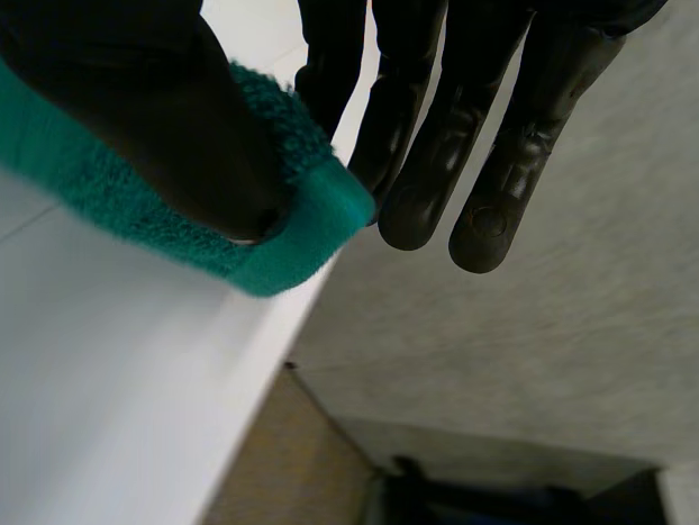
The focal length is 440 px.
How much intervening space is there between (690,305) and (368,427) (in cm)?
83.5

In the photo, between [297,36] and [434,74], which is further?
[434,74]

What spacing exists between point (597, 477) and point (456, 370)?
0.474 metres

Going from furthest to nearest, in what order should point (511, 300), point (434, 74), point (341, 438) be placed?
point (341, 438)
point (511, 300)
point (434, 74)

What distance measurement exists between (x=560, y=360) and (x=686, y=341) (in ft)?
0.684

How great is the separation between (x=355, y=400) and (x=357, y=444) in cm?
22.9

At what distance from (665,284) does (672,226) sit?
113mm

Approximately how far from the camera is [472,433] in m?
1.129

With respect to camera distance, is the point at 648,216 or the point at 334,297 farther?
the point at 334,297

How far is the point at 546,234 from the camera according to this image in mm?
725

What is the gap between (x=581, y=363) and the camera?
2.874 feet

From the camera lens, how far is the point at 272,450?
3.487 ft

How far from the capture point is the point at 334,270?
36.12 inches

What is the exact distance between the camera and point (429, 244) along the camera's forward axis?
0.807 metres

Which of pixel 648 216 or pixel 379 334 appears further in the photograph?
pixel 379 334

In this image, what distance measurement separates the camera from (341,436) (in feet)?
4.220

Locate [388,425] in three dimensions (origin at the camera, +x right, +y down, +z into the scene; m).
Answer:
(0.107, 0.449, 1.223)

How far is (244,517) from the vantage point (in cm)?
97.7

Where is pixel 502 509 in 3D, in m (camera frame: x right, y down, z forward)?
(0.441, 0.711, 1.274)

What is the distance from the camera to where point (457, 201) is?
73.5 cm

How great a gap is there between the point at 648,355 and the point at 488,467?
573 mm

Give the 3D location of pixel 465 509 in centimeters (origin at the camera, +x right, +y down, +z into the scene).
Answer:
(34.6, 73.6, 131.9)

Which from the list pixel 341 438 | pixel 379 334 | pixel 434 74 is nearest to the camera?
pixel 434 74
